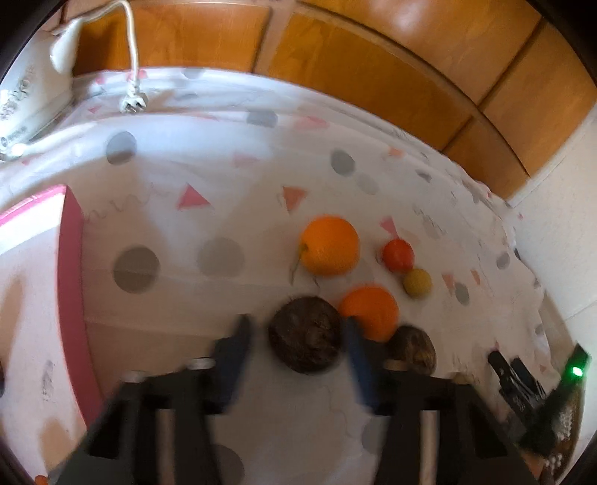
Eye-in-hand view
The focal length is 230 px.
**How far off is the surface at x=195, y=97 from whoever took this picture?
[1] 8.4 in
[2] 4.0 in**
1

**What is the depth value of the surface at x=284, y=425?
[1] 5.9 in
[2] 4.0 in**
2

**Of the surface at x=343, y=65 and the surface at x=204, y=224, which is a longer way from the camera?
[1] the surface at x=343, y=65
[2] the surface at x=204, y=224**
1

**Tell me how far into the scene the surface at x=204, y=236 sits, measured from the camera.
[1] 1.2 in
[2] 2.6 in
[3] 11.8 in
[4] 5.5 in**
4

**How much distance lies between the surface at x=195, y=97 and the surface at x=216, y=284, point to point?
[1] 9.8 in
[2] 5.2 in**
1

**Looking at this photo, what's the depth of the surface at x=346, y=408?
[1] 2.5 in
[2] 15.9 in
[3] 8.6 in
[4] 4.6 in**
4

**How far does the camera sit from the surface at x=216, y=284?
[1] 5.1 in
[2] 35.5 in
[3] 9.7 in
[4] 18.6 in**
1

